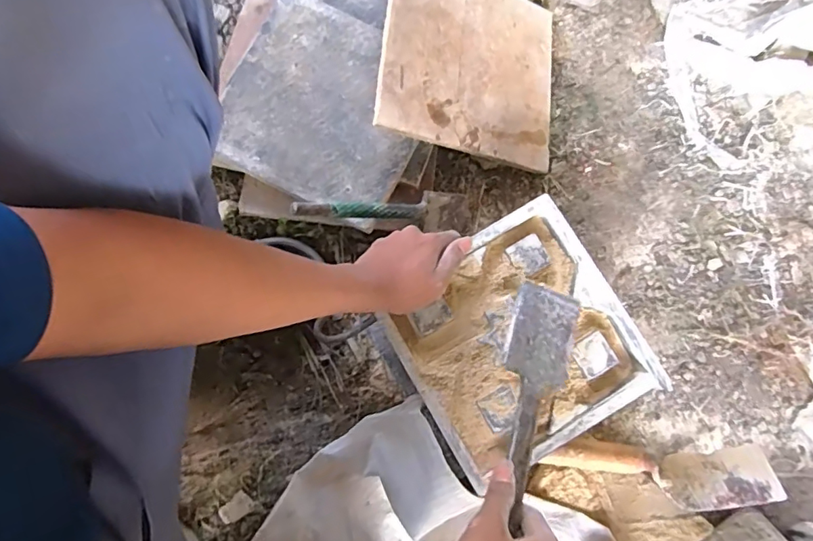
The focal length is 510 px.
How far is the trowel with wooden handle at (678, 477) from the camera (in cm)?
59.7
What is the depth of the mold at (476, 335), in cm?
53.7
